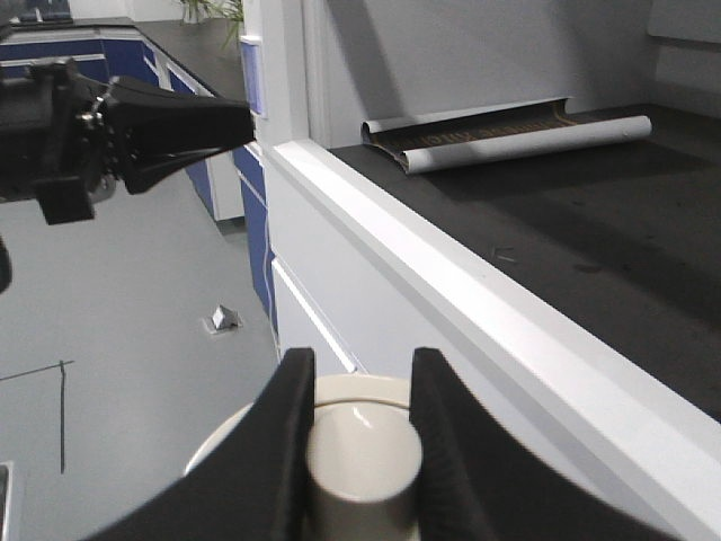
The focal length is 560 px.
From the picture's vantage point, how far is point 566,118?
1.027 m

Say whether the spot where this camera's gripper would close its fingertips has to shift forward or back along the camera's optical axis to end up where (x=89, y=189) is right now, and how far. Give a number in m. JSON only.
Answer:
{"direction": "forward", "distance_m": 0.139}

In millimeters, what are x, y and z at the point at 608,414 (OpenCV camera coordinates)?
(151, 98, 341)

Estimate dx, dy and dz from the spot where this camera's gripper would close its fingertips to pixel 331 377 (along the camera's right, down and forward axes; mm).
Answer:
(-7, -2, 4)

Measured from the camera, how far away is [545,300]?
0.497 metres

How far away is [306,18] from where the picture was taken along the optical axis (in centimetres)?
81.0

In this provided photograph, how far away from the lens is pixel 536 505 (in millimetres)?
67

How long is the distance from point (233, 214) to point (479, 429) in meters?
2.399

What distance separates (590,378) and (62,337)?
1.864m

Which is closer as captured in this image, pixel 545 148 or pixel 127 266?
pixel 545 148

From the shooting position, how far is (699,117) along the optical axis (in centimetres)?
107.7

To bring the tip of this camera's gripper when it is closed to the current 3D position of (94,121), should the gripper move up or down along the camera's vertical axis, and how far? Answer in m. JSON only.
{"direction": "up", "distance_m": 0.095}

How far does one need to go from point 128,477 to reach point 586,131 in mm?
1228

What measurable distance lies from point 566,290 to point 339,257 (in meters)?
0.288

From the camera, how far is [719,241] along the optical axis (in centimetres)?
61.4

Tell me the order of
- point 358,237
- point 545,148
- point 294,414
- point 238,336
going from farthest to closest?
point 238,336 > point 545,148 > point 358,237 > point 294,414

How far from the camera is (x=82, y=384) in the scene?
5.322 ft

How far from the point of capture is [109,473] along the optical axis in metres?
1.324

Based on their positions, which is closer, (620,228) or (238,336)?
(620,228)

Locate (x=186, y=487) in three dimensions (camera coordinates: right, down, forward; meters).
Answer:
(-0.021, 0.029, 0.069)

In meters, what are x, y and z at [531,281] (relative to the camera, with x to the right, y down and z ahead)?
(0.161, 0.027, 0.529)

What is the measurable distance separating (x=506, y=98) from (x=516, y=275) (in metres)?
0.565

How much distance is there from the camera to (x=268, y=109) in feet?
2.848

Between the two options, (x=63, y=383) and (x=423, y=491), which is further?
(x=63, y=383)

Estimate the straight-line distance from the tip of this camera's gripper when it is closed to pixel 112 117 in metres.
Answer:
0.219

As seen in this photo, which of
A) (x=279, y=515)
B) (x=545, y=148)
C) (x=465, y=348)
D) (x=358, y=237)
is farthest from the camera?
(x=545, y=148)

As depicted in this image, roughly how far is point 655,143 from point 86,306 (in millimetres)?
1854
